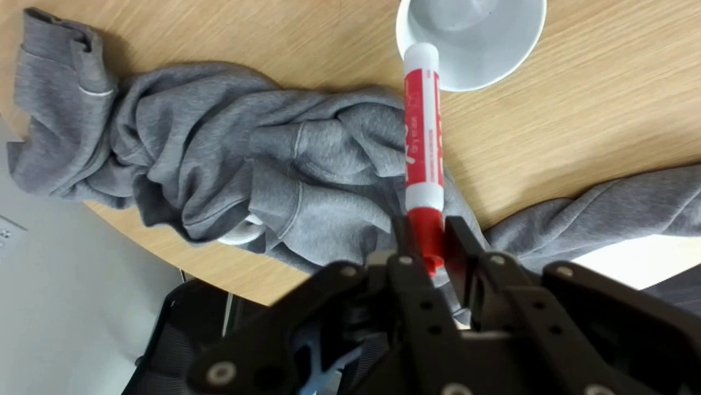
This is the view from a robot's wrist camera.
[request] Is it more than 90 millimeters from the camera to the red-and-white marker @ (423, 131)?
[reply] yep
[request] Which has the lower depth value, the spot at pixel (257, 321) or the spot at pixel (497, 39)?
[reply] The spot at pixel (257, 321) is nearer.
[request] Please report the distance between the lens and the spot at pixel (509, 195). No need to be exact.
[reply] The depth is 483 millimeters.
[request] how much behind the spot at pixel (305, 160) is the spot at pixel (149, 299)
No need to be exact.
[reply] Just about 1071 millimeters.
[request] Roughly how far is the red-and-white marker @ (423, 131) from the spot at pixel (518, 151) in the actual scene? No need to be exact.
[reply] Straight line: 296 millimeters.
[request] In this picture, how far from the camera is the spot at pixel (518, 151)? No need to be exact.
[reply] It's about 434 millimeters away.
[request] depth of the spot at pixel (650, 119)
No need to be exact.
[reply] Depth: 395 millimeters.
